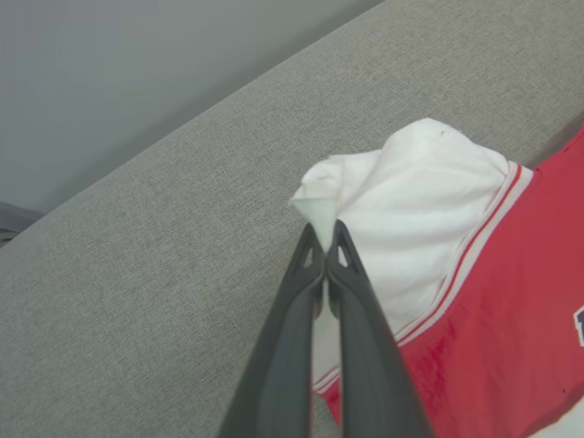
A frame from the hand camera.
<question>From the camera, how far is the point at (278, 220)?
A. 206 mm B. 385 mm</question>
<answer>A</answer>
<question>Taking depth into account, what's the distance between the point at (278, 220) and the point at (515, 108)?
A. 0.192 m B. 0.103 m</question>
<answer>A</answer>
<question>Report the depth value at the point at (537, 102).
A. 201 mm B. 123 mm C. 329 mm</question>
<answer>A</answer>
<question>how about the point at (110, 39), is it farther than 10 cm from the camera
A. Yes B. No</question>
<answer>A</answer>
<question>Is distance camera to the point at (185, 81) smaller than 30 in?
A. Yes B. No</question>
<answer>A</answer>
